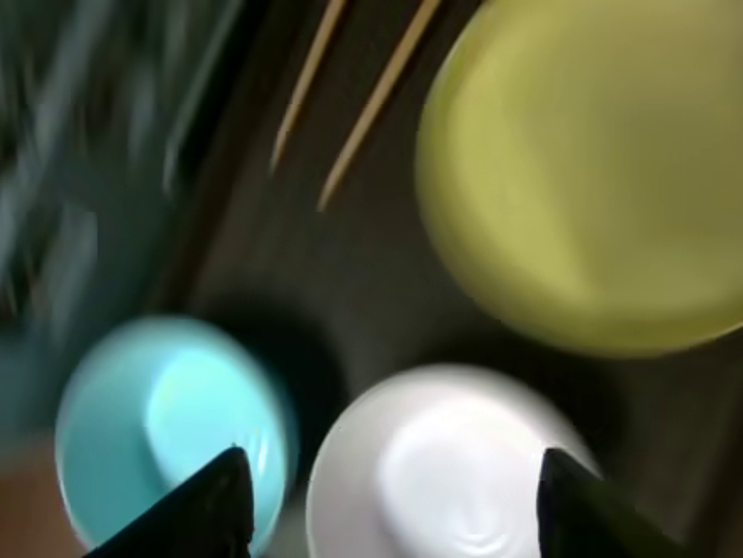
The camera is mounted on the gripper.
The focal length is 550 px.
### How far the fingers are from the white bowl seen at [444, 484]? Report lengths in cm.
Approx. 18.4 cm

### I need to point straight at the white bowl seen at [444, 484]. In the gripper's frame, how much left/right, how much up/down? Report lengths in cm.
Right by 2.7 cm and down by 12.4 cm

